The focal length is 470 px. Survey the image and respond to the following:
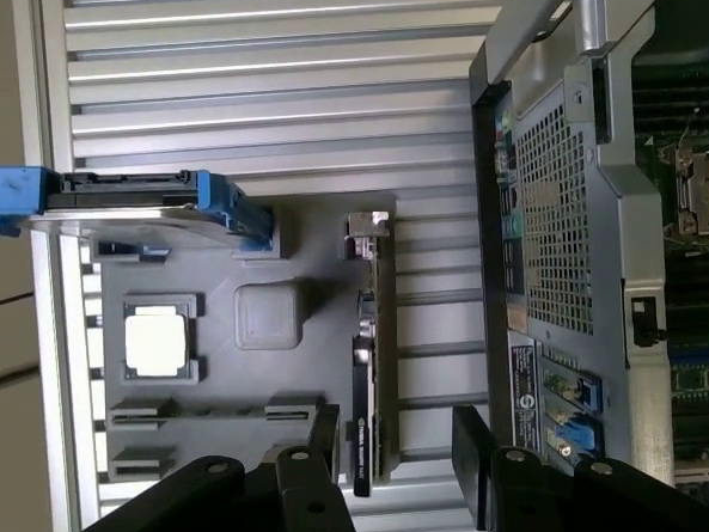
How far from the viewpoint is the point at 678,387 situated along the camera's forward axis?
329 mm

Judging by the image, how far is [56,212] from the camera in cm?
20.1

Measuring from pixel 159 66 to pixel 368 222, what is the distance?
0.24 metres

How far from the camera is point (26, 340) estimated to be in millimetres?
1164

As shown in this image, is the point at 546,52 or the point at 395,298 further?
the point at 395,298

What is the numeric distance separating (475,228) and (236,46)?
22.5 cm

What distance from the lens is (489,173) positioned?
12.91 inches

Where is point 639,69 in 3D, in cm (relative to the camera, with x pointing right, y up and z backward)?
(20.0, 13.8, -32.7)

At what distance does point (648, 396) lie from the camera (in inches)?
7.09

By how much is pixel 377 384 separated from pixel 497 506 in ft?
0.62

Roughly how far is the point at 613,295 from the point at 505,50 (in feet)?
0.51

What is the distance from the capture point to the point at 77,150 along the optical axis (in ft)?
1.17

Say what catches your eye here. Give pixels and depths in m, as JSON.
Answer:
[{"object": "gpu", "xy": [371, 340], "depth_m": 0.276}]

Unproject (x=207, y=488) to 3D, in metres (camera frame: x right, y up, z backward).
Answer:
(-0.029, -0.044, -0.094)

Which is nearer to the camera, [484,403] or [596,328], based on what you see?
[596,328]

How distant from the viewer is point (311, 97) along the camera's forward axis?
1.164 feet

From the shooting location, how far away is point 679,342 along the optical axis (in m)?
0.33

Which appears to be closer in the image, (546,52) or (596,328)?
(596,328)
